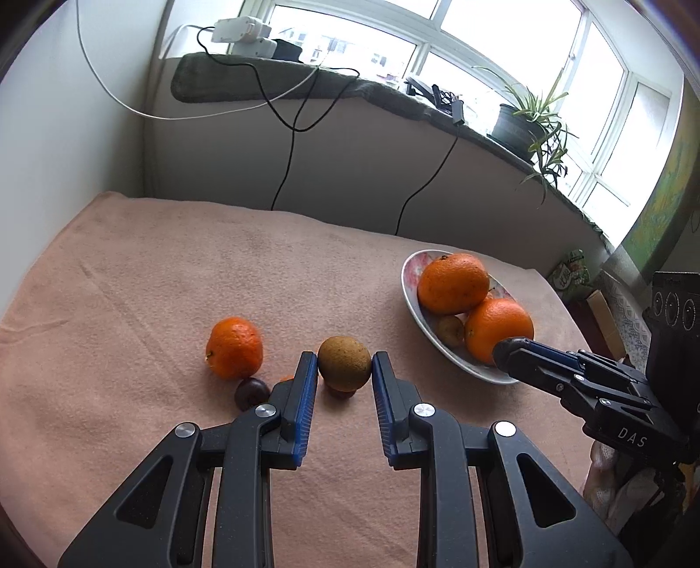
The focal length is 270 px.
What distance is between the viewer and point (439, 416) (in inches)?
2.90

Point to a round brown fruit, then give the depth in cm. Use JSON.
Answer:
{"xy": [344, 363], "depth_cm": 11.2}

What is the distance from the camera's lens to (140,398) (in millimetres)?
124

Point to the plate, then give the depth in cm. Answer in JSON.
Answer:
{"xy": [411, 280], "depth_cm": 26.3}

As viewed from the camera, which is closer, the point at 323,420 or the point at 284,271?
the point at 323,420

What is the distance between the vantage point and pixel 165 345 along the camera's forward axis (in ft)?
0.52

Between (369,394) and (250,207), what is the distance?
38.3 cm

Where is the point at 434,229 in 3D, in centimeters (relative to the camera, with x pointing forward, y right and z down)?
(54.2, 19.1, -13.1)

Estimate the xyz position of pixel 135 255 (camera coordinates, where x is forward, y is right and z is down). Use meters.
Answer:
(0.199, -0.201, -0.033)

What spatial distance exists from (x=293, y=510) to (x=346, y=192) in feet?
1.48

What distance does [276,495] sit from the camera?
0.381 ft

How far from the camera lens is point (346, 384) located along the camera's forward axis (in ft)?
0.37

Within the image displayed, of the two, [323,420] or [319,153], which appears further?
[319,153]

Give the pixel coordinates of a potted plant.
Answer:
(525, 122)

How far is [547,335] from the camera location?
1.068 ft

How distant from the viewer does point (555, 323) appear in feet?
1.19

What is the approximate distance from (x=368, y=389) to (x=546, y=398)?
0.23 meters

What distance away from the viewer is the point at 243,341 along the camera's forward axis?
0.15 m

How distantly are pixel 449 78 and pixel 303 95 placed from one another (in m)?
1.06

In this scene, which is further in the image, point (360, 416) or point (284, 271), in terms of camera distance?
point (284, 271)

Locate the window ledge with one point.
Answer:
(306,83)
